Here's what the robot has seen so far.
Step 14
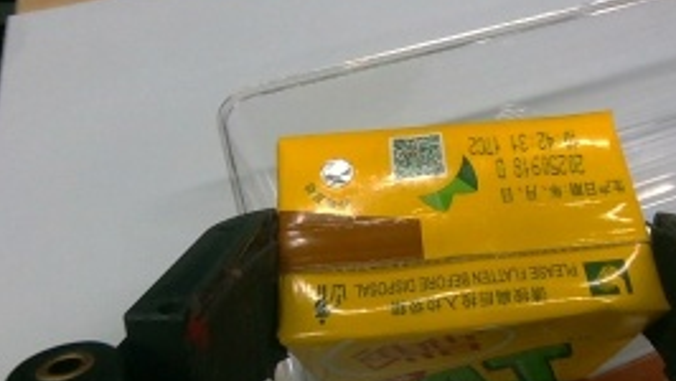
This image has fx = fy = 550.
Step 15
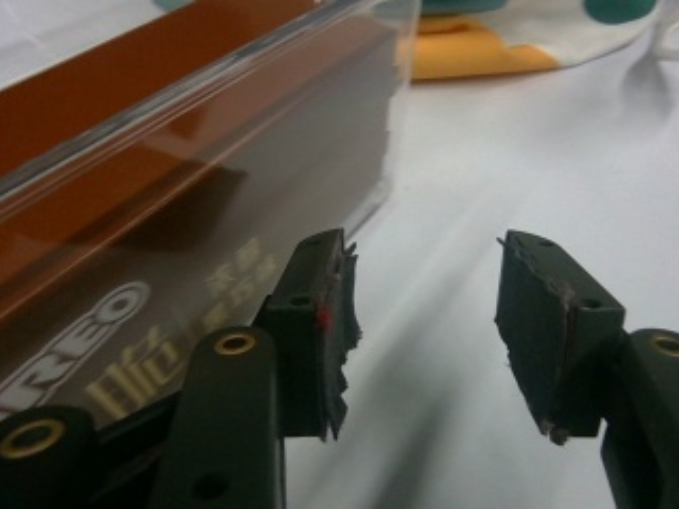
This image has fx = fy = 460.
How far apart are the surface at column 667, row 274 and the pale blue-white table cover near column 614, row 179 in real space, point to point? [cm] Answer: 4.6
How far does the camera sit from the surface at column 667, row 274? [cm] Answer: 14.7
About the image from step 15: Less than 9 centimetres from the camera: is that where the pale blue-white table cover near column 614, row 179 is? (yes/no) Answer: no
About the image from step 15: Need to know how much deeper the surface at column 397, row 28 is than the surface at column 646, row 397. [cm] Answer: 6.2
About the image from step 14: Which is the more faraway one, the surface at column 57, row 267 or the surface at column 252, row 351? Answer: surface at column 57, row 267
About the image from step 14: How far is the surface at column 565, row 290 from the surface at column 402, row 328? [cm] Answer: 2.6
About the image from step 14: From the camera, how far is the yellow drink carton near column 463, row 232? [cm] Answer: 8.6
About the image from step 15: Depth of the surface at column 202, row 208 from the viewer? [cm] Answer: 9.1
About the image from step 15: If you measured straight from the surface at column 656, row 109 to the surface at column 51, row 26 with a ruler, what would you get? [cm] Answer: 28.8
